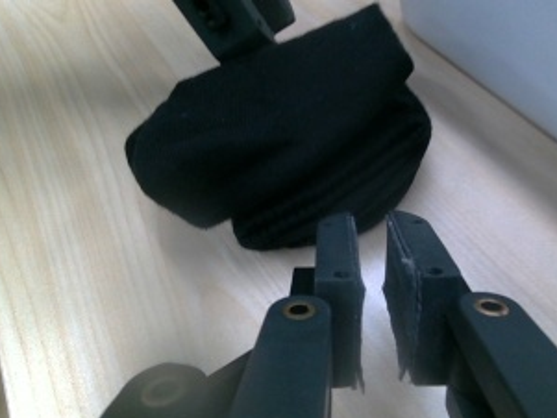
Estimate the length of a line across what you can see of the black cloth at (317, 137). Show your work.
Physical size ≈ 9.7 cm
Endpoints: (155, 200), (414, 100)
Size in pixels = √((414 − 155)² + (200 − 100)²) = 278 px
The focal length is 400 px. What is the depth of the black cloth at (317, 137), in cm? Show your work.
Depth = focal length × physical size / size in pixels = 400 × 9.7 / 278 = 14.0 cm
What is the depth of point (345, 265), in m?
0.08
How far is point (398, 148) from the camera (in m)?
0.14
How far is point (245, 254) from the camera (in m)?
0.15
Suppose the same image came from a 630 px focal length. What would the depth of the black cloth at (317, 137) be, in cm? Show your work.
Depth = focal length × physical size / size in pixels = 630 × 9.7 / 278 = 22.0 cm
